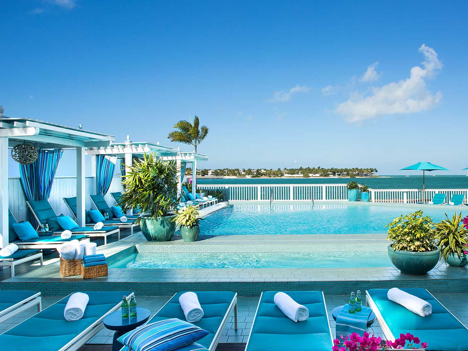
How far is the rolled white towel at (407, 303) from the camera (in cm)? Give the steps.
Opposite edges: (387, 291), (431, 313)
Actual size ≈ 42.4 cm
Apparent size = sqrt((431 - 387)^2 + (313 - 291)^2) = 49 px
Focal length ≈ 320 px
Distance = focal length * actual size / apparent size = 320 * 42.4 / 49 = 276.9 cm
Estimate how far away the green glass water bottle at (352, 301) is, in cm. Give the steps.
Opposite edges: (353, 291), (351, 313)
Actual size ≈ 17.9 cm
Apparent size = sqrt((353 - 351)^2 + (313 - 291)^2) = 22 px
Distance = focal length * actual size / apparent size = 320 * 17.9 / 22 = 260.4 cm
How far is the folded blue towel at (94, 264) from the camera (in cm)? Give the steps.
Opposite edges: (82, 265), (106, 262)
Actual size ≈ 32.7 cm
Apparent size = sqrt((106 - 82)^2 + (265 - 262)^2) = 24 px
Distance = focal length * actual size / apparent size = 320 * 32.7 / 24 = 436.0 cm
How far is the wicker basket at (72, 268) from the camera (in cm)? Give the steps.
Opposite edges: (59, 265), (81, 265)
Actual size ≈ 30.9 cm
Apparent size = 81 - 59 = 22 px
Distance = focal length * actual size / apparent size = 320 * 30.9 / 22 = 449.5 cm
